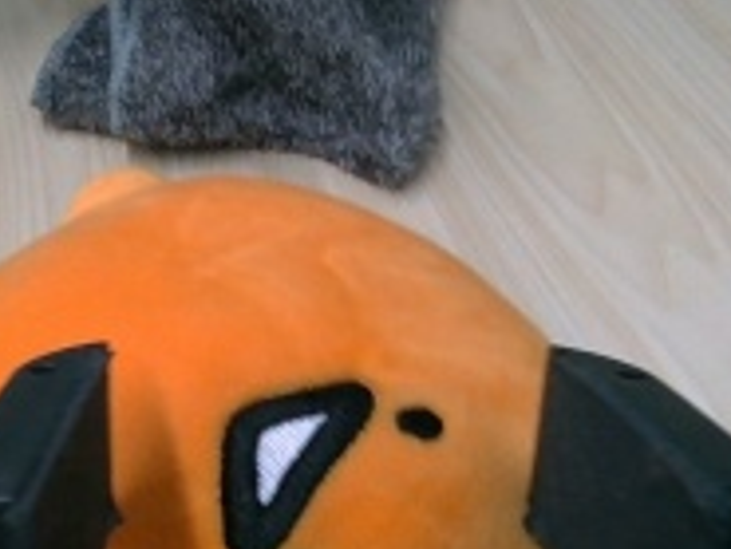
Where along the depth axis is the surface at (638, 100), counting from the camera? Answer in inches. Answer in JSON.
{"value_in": 13.2}

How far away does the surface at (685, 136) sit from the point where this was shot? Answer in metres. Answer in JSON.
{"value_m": 0.320}

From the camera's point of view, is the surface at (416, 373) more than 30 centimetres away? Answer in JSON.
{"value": false}

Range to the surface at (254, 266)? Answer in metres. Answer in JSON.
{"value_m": 0.139}

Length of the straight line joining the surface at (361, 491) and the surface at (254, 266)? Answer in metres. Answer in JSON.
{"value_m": 0.047}

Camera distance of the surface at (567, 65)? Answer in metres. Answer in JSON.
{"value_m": 0.350}

